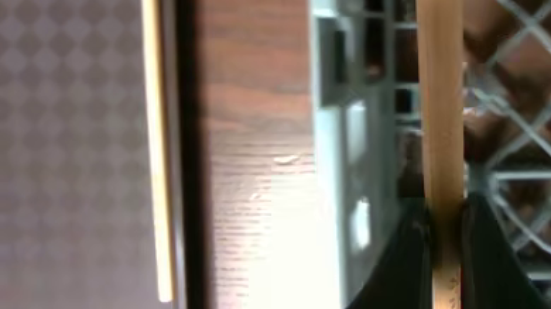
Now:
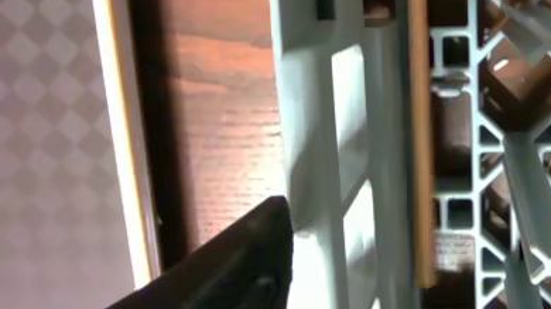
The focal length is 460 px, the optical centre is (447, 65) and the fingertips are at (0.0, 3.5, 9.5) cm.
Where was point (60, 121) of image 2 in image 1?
[107, 181]
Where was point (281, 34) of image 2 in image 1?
[319, 98]
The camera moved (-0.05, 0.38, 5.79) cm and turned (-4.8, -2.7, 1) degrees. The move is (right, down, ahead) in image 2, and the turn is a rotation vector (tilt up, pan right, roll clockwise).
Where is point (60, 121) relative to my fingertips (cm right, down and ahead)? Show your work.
Match in image 1: (107, 181)
Lens distortion: small
Without the rotation = (107, 181) rotated by (4.8, 2.7, -1) degrees = (147, 143)
Parallax in x = 147 - 60 = 87 px
Pixels from centre = 147 - 447 = -300 px
Depth = (focal length * move right - pixels from centre * move ahead) / parallax = (460 * (-0.05) - (-300) * 5.79) / 87 = (-23 - (-1737)) / 87 = 1714 / 87 = 19.7 cm
Right of the camera ~ -16.8 cm
Down from the camera ~ 2.4 cm
Offset = (right, down, depth) - fingertips = (-16.8, 2.4, 19.7) - (0.0, 3.5, 9.5) = (-16.8, -1.1, 10.2) cm
Is that point where the fingertips would close? no
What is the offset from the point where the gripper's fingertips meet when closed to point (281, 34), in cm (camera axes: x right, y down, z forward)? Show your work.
Match in image 1: (319, 98)
Lens distortion: small
Without the rotation = (319, 98) rotated by (4.8, 2.7, -1) degrees = (343, 61)
Parallax in x = 343 - 281 = 62 px
Pixels from centre = 343 - 447 = -104 px
Depth = (focal length * move right - pixels from centre * move ahead) / parallax = (460 * (-0.05) - (-104) * 5.79) / 62 = (-23 - (-602.16)) / 62 = 579.16 / 62 = 9.3 cm
Right of the camera = (x - centre x) * depth / focal length = (281 - 447) * 9.3 / 460 = -3.4 cm
Down from the camera = (y - centre y) * depth / focal length = (34 - 65) * 9.3 / 460 = -0.6 cm
Offset = (right, down, depth) - fingertips = (-3.4, -0.6, 9.3) - (0.0, 3.5, 9.5) = (-3.4, -4.1, -0.2) cm
Is that point where the fingertips would close? no
